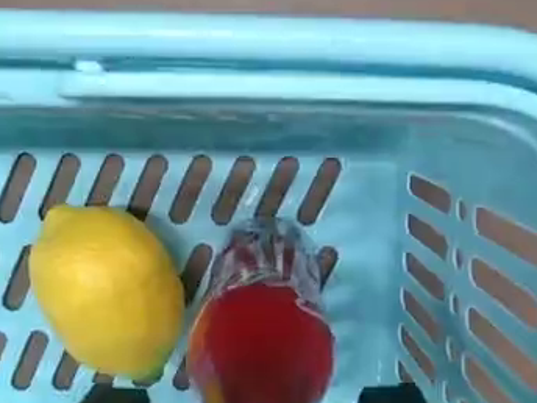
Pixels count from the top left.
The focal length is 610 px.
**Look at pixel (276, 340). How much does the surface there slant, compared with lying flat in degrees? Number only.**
74

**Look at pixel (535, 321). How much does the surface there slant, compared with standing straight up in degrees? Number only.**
4

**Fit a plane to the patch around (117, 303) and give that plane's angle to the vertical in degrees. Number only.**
75

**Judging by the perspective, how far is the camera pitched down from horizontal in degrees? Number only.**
79

